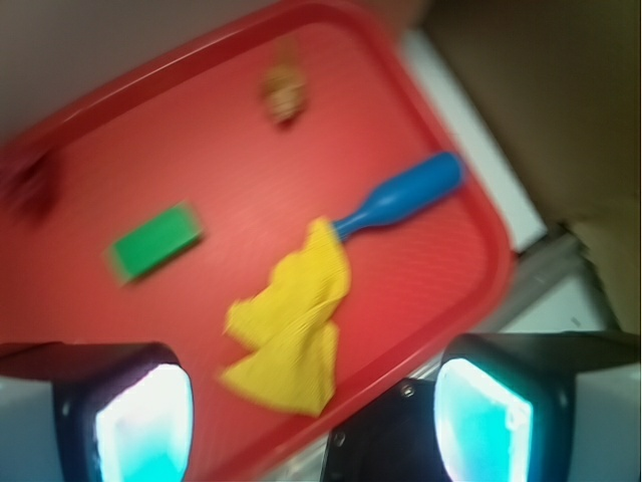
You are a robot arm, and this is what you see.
1. Give a pixel on the yellow cloth, and its distance along the optical axis in m. Not visible? Then just say "can't see it".
(289, 327), 0.238 metres
